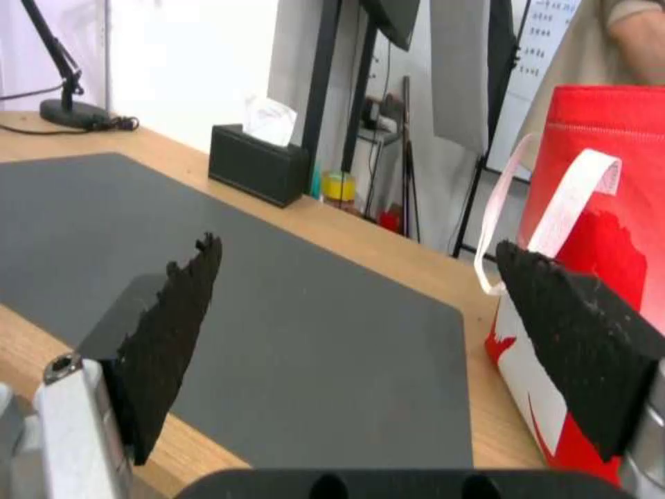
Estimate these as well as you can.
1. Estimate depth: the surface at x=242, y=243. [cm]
Around 56.7 cm.
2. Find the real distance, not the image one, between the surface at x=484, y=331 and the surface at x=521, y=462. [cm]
Straight line: 21.1 cm.
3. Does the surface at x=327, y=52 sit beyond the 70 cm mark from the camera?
yes
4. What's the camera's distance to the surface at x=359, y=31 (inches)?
Close to 55.7 in.
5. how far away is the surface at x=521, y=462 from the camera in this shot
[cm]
Maybe 36.1 cm.
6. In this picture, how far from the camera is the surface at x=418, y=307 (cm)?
Roughly 55.5 cm from the viewpoint.
